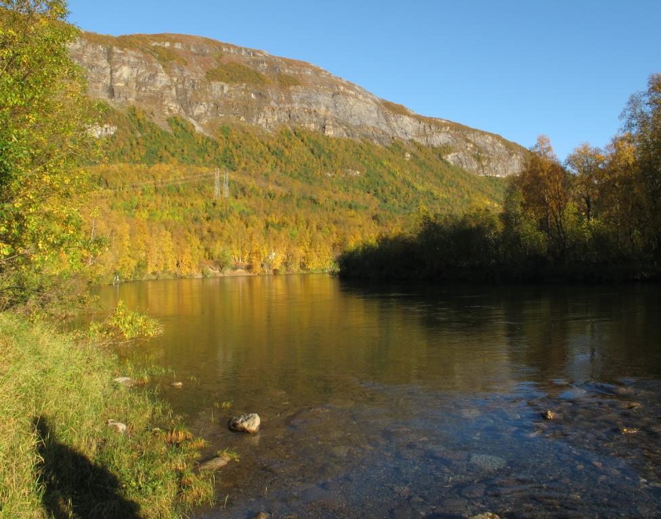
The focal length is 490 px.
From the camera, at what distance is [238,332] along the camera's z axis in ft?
92.6

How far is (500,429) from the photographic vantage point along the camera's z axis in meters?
11.0

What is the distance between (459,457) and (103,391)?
846 centimetres

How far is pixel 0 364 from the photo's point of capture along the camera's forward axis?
28.8ft

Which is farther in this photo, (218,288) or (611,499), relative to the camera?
(218,288)

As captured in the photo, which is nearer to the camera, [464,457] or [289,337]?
[464,457]

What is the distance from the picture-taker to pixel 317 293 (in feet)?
203

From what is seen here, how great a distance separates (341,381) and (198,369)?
5.59 meters

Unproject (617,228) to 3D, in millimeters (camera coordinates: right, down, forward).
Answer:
(28102, -3012, 48281)

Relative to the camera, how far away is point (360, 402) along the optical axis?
45.3 ft

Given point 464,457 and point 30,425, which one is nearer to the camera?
point 30,425

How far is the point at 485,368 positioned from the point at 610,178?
128ft

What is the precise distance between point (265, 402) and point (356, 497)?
620 centimetres

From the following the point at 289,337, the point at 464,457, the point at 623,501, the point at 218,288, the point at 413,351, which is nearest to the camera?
the point at 623,501

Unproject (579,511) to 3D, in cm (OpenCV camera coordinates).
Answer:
(373, 378, 741)

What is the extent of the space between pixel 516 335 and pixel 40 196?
2050 centimetres

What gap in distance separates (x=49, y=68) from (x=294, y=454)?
11.7 metres

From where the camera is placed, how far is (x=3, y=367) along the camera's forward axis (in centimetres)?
869

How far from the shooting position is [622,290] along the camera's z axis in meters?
42.2

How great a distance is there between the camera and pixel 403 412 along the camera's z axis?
12.7 meters

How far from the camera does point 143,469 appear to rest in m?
8.32

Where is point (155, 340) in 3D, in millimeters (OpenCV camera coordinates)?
(-8817, 4076, 24875)

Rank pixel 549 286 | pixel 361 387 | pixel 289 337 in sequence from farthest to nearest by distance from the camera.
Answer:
pixel 549 286 → pixel 289 337 → pixel 361 387
